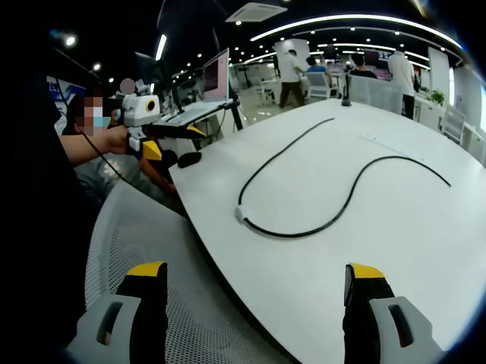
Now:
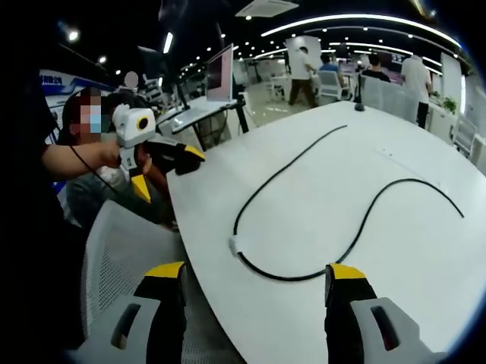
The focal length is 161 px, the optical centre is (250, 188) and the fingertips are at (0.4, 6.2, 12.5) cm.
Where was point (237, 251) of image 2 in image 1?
[243, 217]
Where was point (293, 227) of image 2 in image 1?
[291, 195]
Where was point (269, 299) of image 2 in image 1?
[274, 255]
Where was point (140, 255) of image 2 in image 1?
[151, 235]
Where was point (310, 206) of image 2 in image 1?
[304, 180]
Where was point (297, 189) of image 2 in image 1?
[292, 168]
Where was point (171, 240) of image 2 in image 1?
[179, 220]
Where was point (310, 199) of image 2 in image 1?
[303, 175]
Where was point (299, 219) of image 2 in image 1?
[295, 189]
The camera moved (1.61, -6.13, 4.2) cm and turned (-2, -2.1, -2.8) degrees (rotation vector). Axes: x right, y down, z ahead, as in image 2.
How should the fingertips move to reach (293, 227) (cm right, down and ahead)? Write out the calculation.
Match in image 1: (291, 195)
Lens distortion: small
Corrected for the turn = (291, 195) rotated by (2, 2.1, 2.8) degrees = (297, 192)
Shift in y = 192 − 227 = -35 px
Pixels from centre = 192 − 188 = 4 px
Depth = (focal length × move down − pixels from centre × move ahead) ÷ shift = (161 × (-6.13) − 4 × 4.2) ÷ (-35) = (-986.93 − 16.8) ÷ (-35) = -1003.73 ÷ (-35) = 28.7 cm
Right of the camera ≈ 8.1 cm
Down from the camera ≈ 7.2 cm
Offset = (right, down, depth) − fingertips = (8.1, 7.2, 28.7) − (0.4, 6.2, 12.5) = (7.7, 1.0, 16.2) cm
Between the fingers? no
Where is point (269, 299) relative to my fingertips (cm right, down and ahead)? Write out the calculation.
Match in image 1: (274, 255)
Lens distortion: too large to triangulate
Depth by eye ≈ 19.0 cm
Right of the camera ≈ 2.7 cm
Down from the camera ≈ 15.9 cm
Offset = (right, down, depth) − fingertips = (2.7, 15.9, 19.0) − (0.4, 6.2, 12.5) = (2.3, 9.7, 6.5) cm
Between the fingers? no
